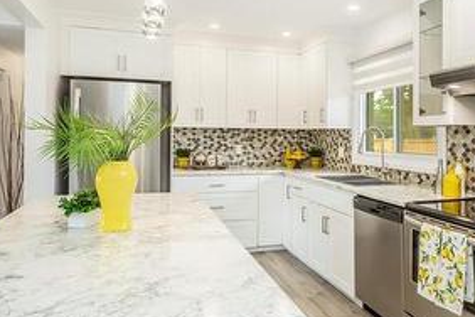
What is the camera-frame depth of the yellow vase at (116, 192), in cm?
174.1
